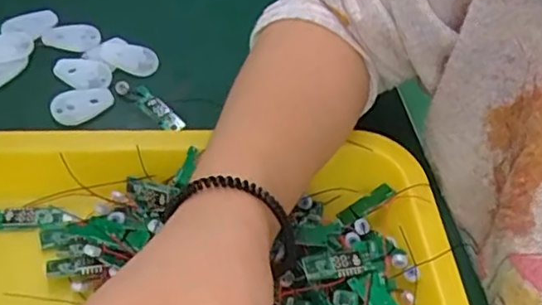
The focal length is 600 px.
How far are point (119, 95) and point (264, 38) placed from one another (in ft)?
0.35

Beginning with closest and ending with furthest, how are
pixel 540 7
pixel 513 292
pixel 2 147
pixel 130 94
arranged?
pixel 540 7 < pixel 513 292 < pixel 2 147 < pixel 130 94

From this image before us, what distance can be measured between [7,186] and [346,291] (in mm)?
181

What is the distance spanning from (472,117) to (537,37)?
0.196ft

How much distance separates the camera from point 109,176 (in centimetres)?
32.4

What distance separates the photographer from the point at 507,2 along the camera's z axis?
255 millimetres

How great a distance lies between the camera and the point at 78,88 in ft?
1.23

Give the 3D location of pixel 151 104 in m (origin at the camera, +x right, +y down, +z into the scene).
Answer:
(-0.074, -0.030, 0.379)

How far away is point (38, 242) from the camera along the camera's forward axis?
311mm

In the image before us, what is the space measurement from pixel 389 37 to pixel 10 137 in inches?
7.91

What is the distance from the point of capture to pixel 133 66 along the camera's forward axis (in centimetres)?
39.4

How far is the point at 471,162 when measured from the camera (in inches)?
12.64

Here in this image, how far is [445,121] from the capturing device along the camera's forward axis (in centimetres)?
31.9

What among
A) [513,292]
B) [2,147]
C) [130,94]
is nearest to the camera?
[513,292]

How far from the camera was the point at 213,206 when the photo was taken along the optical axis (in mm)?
218

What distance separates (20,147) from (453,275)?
0.745 feet

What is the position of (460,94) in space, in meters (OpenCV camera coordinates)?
(0.096, -0.029, 0.298)

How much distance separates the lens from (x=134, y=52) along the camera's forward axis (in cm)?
39.7

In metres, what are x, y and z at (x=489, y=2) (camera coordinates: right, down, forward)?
(0.096, -0.066, 0.256)

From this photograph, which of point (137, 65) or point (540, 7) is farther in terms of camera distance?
point (137, 65)

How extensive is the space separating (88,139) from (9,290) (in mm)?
82

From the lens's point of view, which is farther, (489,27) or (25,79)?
(25,79)

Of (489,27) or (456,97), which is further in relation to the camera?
(456,97)
